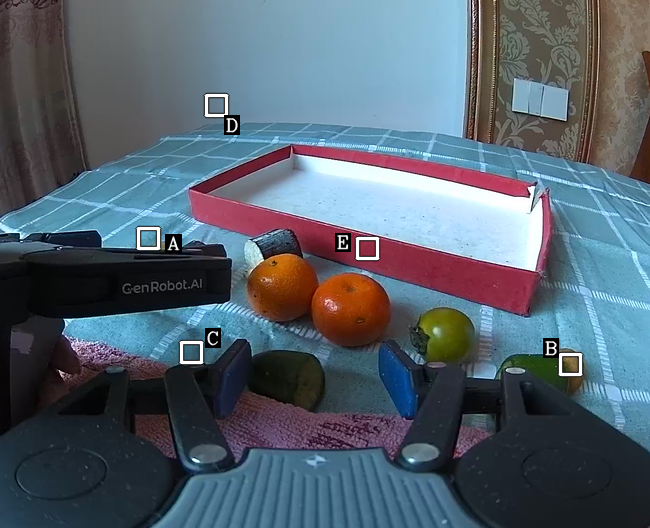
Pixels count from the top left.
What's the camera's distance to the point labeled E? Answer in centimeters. 25.5 centimetres
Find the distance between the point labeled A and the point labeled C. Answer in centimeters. 16.9 centimetres
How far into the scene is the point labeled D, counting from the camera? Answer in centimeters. 95.8 centimetres
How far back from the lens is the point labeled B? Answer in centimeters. 15.2 centimetres
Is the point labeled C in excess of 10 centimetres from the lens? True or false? true
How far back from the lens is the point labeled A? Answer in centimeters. 32.0 centimetres
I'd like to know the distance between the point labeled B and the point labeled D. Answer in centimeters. 105.5 centimetres
